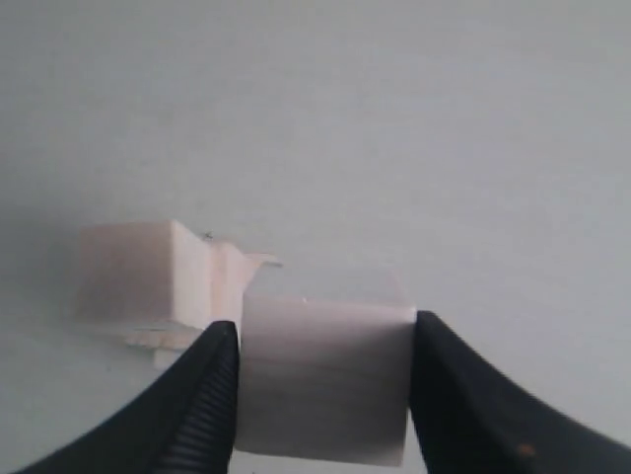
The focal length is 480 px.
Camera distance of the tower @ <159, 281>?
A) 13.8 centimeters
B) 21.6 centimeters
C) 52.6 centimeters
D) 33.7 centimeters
B

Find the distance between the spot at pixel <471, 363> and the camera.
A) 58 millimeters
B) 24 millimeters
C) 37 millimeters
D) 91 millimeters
D

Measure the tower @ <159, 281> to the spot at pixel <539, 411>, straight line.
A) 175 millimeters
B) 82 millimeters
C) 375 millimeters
A

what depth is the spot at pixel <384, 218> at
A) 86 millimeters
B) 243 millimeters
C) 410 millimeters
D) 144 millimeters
C

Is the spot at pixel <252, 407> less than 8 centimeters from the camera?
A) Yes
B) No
B

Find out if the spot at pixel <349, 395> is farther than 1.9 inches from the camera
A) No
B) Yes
B

